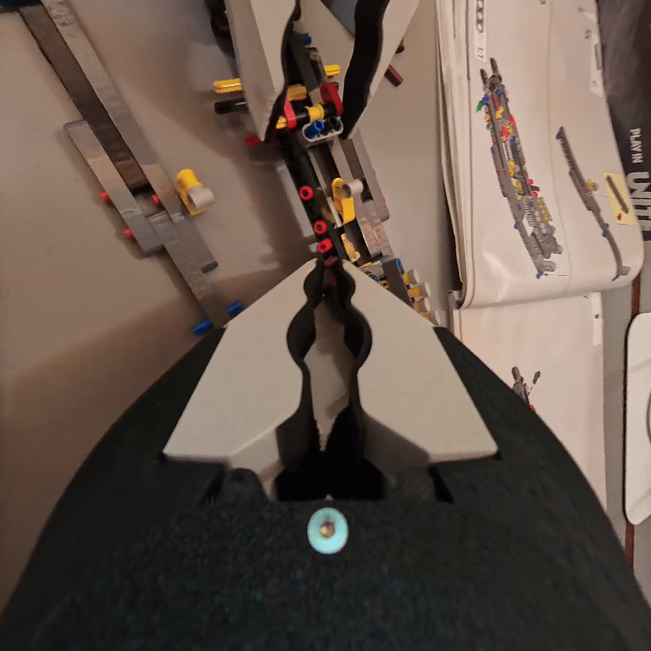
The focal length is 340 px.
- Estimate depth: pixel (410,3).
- That's 4.7 in.
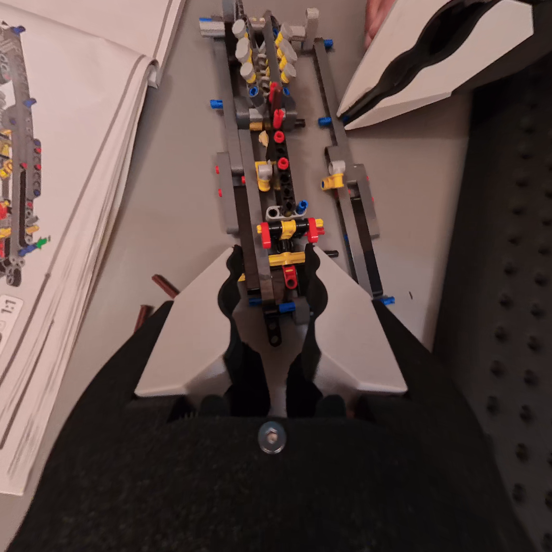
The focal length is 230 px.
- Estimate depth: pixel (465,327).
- That's 5.9 in.
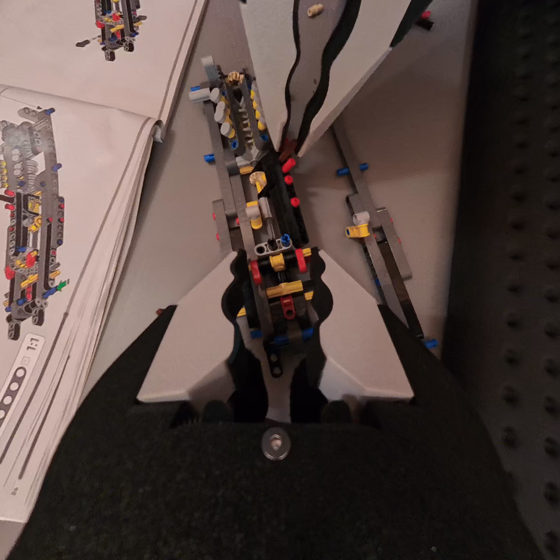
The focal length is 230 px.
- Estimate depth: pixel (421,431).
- That's 2.2 in.
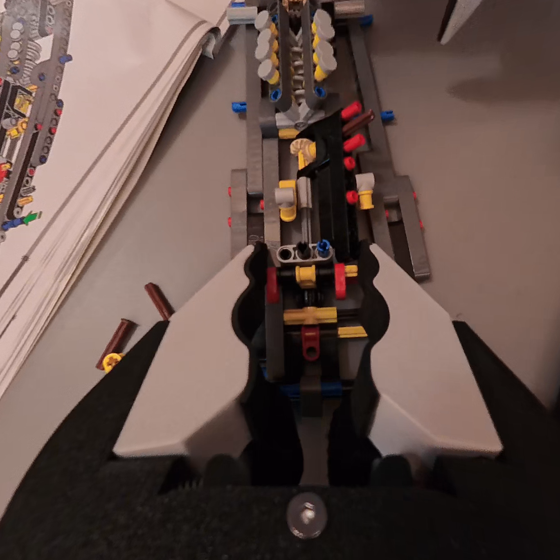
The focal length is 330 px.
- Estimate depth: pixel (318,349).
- That's 5.5 in.
